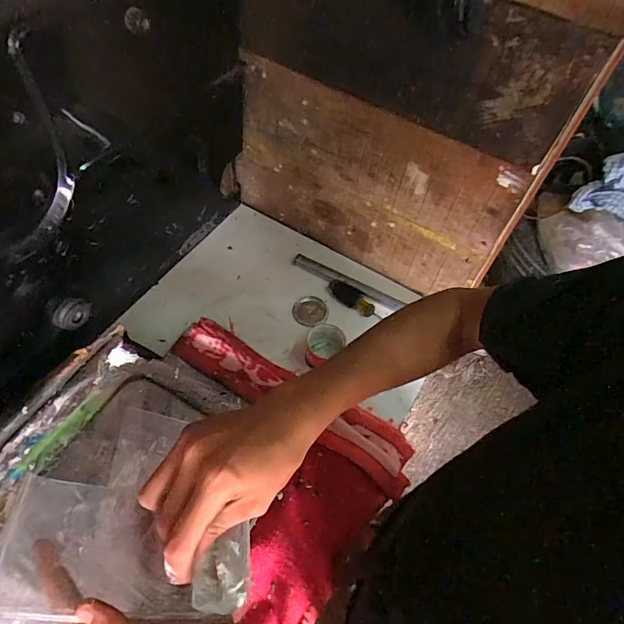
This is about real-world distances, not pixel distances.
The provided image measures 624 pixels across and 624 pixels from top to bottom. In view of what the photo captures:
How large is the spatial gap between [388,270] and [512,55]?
0.462 m

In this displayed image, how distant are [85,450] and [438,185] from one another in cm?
68.3

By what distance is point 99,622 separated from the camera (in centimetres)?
25.1

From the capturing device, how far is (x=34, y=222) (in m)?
0.589

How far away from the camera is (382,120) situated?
0.687m

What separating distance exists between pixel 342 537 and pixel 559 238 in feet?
3.618

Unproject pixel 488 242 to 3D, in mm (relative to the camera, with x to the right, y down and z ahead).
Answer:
(301, -118, 747)

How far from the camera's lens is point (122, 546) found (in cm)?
30.3

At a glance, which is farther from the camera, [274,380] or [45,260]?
[274,380]

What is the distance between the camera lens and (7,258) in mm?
578

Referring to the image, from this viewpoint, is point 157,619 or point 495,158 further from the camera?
point 495,158

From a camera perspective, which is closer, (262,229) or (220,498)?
(220,498)

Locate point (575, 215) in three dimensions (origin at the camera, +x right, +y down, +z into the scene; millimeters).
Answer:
(768, -281, 1275)

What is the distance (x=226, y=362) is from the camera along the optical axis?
2.486ft

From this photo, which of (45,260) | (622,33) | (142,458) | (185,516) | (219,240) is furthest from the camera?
(219,240)

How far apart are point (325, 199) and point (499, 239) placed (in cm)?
34.4

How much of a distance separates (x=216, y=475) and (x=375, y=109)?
0.601 meters

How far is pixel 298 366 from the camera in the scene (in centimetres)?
82.1

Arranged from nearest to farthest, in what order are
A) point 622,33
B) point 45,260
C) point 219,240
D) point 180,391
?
point 622,33, point 45,260, point 180,391, point 219,240

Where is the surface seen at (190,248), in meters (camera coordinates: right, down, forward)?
(-0.259, -0.136, 0.935)

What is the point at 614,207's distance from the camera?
48.43 inches

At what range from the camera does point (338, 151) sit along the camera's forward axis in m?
0.789

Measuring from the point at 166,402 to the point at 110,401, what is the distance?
0.084m
